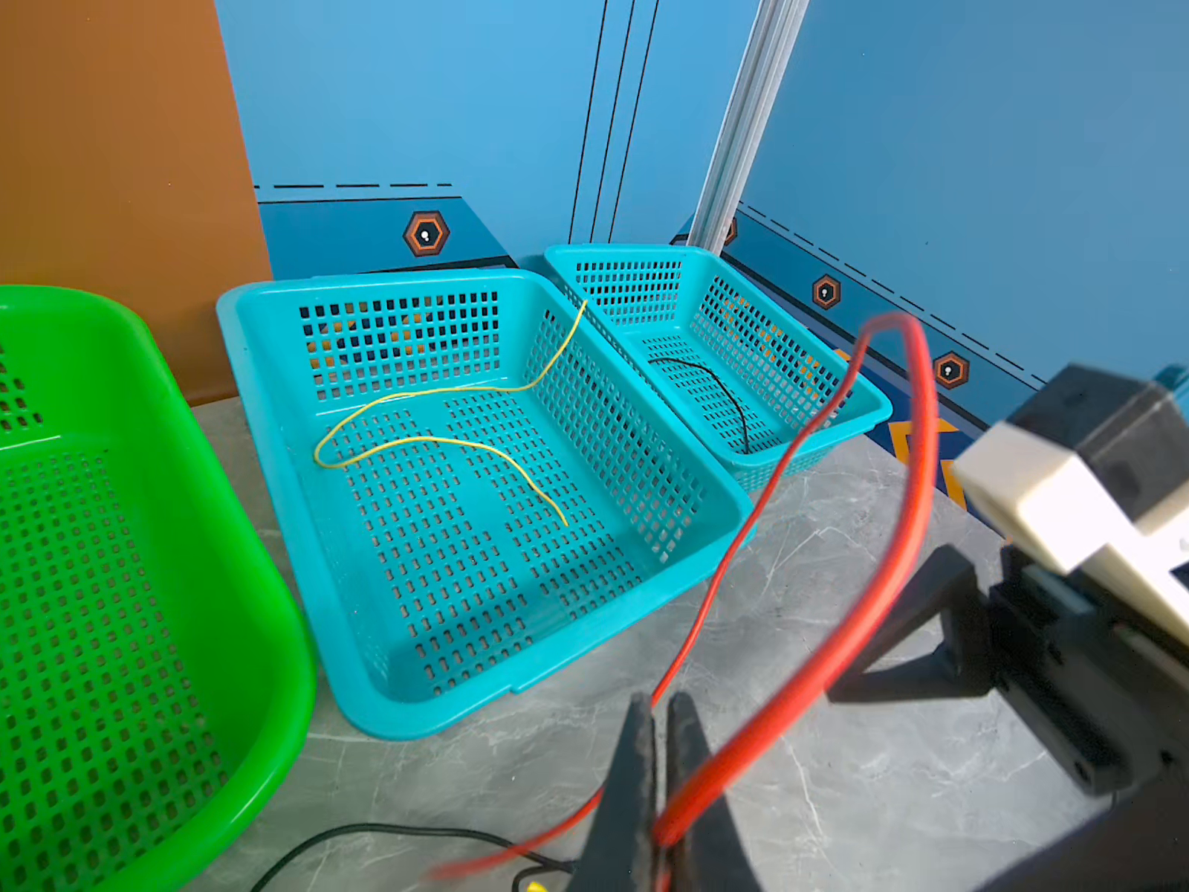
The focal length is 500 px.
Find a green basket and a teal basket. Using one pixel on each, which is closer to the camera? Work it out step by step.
Green basket: at (142, 685), depth ~ 27.0 cm
Teal basket: at (459, 596), depth ~ 35.6 cm
Comparison: 27.0 < 35.6
Closer: green basket
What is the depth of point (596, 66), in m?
0.531
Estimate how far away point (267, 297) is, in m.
0.374
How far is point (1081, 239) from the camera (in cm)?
52.4
